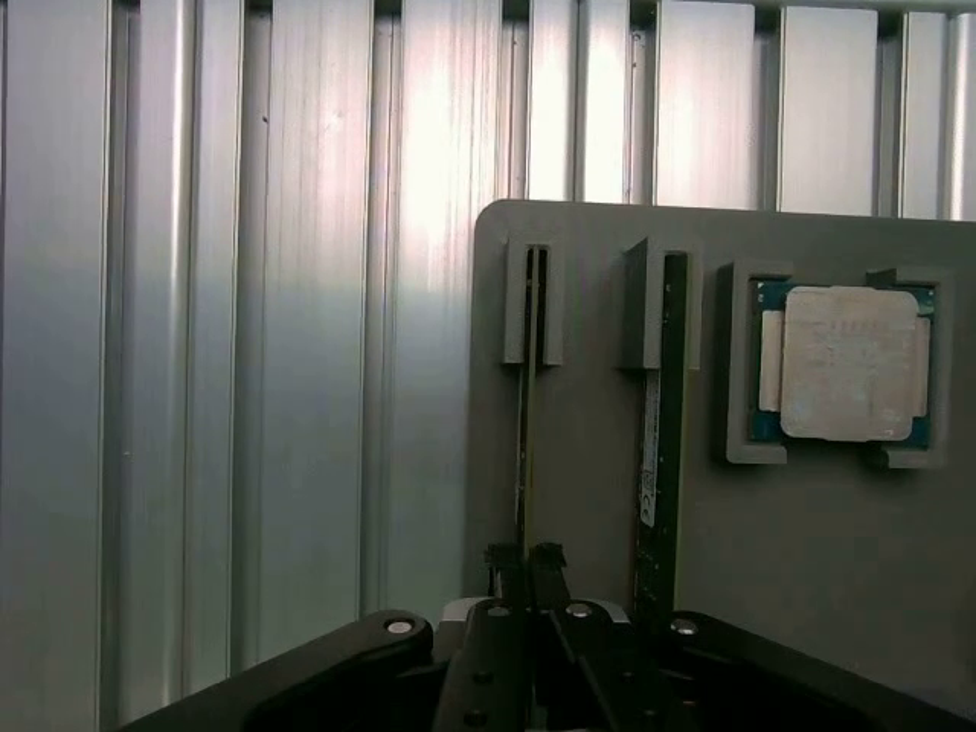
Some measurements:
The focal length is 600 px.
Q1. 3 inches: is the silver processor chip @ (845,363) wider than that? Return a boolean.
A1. False

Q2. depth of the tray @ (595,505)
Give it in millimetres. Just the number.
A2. 178

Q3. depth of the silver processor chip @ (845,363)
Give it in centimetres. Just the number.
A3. 16.7

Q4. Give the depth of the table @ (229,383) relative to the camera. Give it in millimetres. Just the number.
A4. 183

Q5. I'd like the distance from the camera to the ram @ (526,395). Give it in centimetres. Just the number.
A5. 16.4

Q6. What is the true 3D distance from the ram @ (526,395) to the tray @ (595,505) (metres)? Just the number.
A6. 0.042

